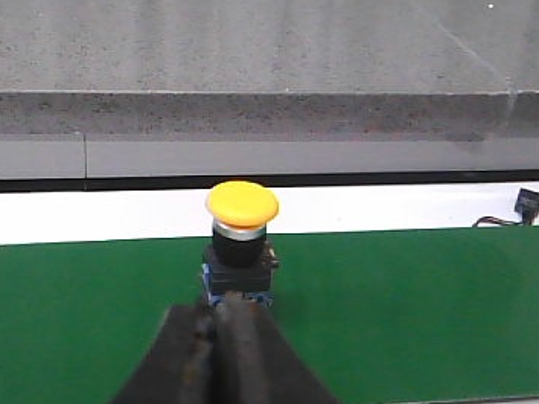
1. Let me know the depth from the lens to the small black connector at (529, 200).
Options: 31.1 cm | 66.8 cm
66.8 cm
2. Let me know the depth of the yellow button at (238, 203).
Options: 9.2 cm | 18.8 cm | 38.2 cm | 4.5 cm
38.2 cm
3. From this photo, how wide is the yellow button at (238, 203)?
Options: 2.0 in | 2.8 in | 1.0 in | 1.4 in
1.4 in
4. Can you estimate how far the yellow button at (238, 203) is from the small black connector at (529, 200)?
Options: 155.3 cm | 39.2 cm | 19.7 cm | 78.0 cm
39.2 cm
